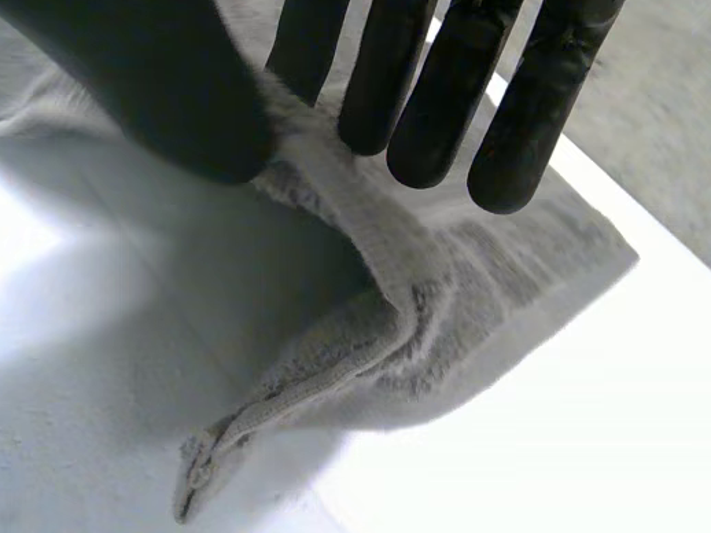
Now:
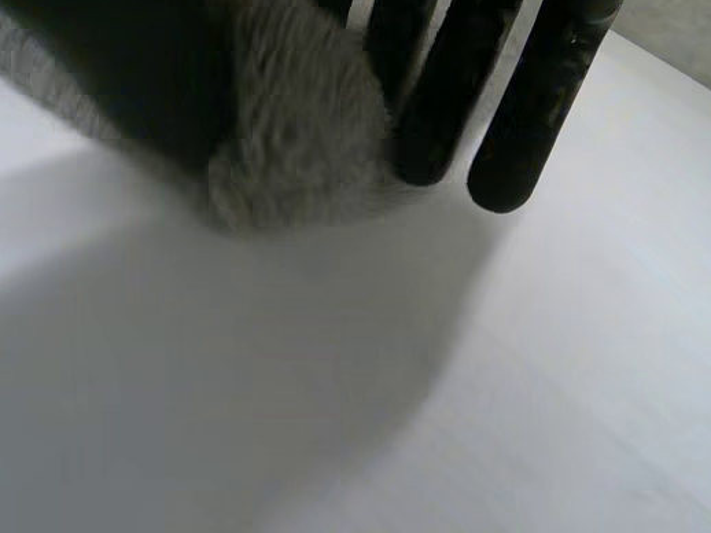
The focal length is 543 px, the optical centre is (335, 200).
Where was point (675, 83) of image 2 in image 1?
[584, 172]
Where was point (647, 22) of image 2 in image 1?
[571, 112]
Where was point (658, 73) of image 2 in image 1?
[570, 160]
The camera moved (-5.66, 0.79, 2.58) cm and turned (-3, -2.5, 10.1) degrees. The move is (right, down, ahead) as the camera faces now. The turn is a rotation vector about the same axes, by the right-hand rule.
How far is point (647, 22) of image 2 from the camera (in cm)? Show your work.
In image 1: (571, 112)
Lens distortion: small
Corrected for the turn = (571, 112) rotated by (3, 2.5, -10.1) degrees = (580, 37)
Parallax in x = 580 − 647 = -67 px
Pixels from centre = 580 − 335 = 245 px
Depth = (focal length × move right − pixels from centre × move ahead) / parallax = (543 × (-5.66) − 245 × 2.58) / (-67) = (-3073.38 − 632.1) / (-67) = -3705.48 / (-67) = 55.3 cm
